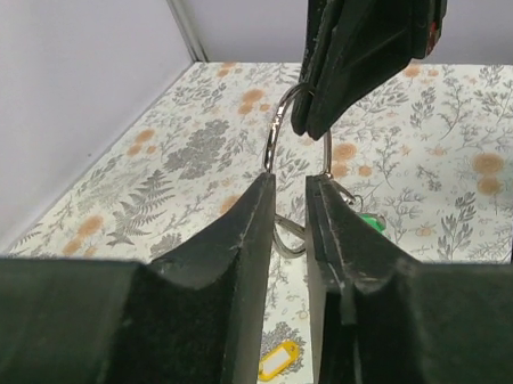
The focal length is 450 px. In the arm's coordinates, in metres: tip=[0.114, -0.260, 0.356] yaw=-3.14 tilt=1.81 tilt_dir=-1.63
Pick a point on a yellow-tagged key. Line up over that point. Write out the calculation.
Yellow-tagged key: pixel (286, 353)
Spot straight below the gripper: below the picture
Gap right in the picture: about -0.087 m
Gap up in the picture: about 0.121 m
Picture right, in the arm's axes = (cos(yaw), sin(yaw)) = (cos(-3.14), sin(-3.14)) = (-1.000, -0.002)
Picture up, in the arm's axes = (-sin(yaw), cos(yaw)) = (0.002, -1.000)
Move = gap right * picture right + gap up * picture up = -0.087 * (-1.000, -0.002) + 0.121 * (0.002, -1.000) = (0.087, -0.121) m
Goal = tip + move = (0.114, -0.260) + (0.087, -0.121) = (0.201, -0.381) m
Distance to move = sqrt(0.087^2 + (-0.121)^2) = 0.149 m
Lined up before moving (within 0.02 m)? 0.149 >= 0.02, so no
